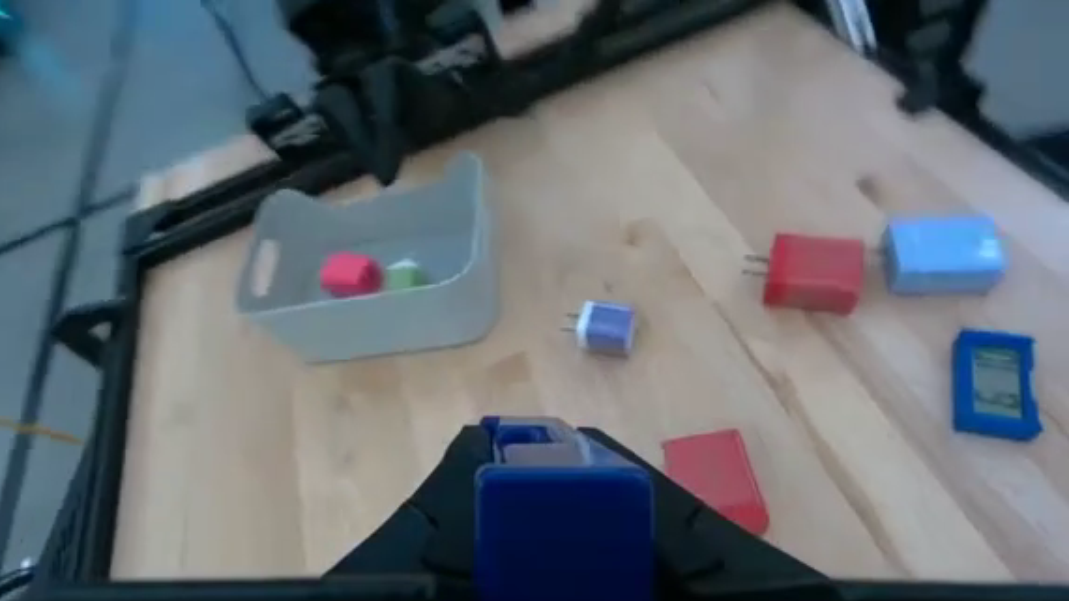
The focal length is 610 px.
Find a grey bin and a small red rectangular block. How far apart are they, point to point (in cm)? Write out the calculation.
Grey bin: pixel (425, 223), depth ≈ 53.4 cm
Small red rectangular block: pixel (817, 263), depth ≈ 40.0 cm
Difference across the image ≈ 27.6 cm
Depth difference = 53.4 − 40.0 = 13.4 cm
Total distance = √(difference across the image² + depth difference²) = √(27.6² + 13.4²) = 30.7 cm
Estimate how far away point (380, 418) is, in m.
0.465
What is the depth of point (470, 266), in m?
0.414
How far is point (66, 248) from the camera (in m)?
2.315
